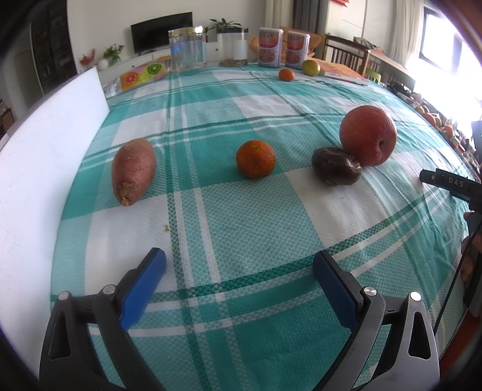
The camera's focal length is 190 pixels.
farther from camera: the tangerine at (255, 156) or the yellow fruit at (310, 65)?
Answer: the yellow fruit
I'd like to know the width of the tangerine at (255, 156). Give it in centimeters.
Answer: 3.1 centimeters
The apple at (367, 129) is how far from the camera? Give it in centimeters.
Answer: 13.5 centimeters
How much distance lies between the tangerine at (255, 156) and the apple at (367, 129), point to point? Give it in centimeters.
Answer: 11.3 centimeters
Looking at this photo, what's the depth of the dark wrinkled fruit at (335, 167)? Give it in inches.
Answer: 5.2 inches
